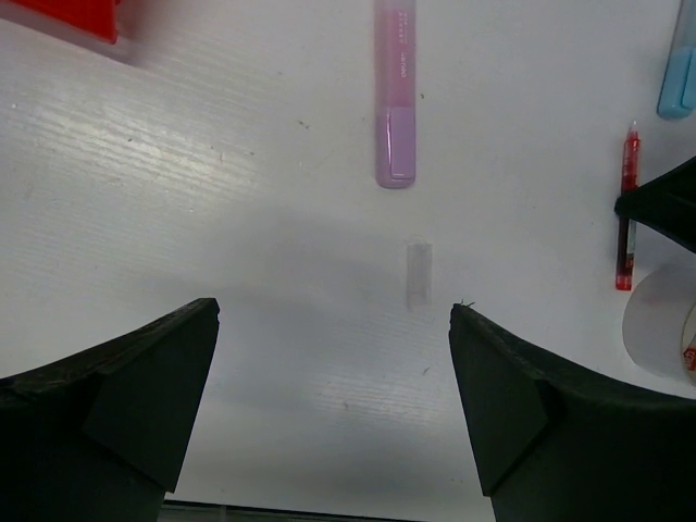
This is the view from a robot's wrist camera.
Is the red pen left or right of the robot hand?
right
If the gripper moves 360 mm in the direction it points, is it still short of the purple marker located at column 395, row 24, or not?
No
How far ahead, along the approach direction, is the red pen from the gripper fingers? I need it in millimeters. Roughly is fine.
178
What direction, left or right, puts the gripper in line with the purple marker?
right
